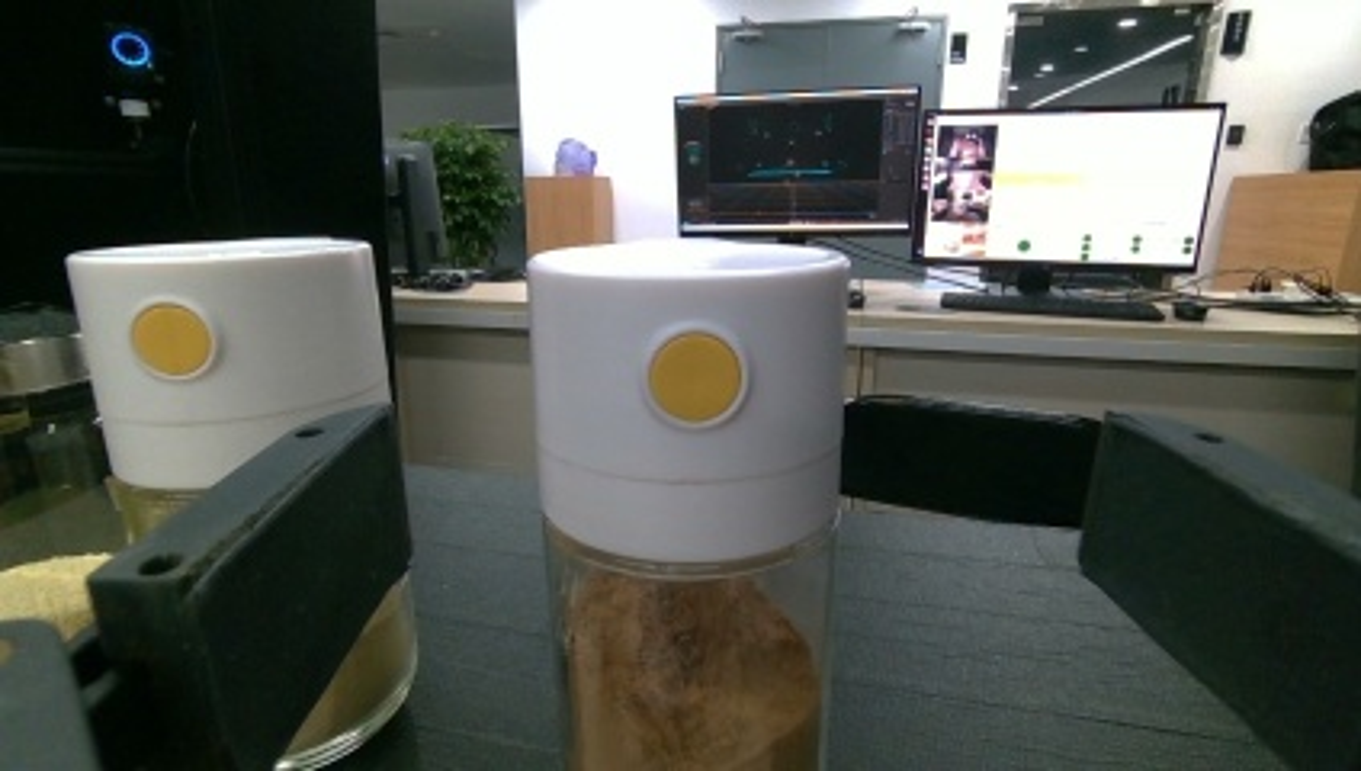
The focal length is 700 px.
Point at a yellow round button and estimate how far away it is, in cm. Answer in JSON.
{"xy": [698, 364], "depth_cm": 10.5}
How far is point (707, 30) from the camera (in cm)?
430.1
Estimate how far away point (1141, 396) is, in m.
1.36
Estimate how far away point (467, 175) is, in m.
4.43
